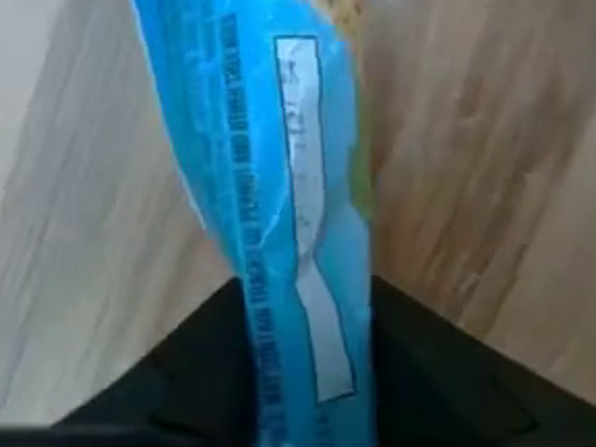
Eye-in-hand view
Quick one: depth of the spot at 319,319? 8.6 centimeters
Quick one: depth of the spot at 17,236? 12.9 centimeters
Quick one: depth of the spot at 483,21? 11.0 centimeters
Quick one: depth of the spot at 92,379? 12.9 centimeters
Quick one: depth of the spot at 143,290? 12.5 centimeters
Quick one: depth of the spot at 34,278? 12.9 centimeters
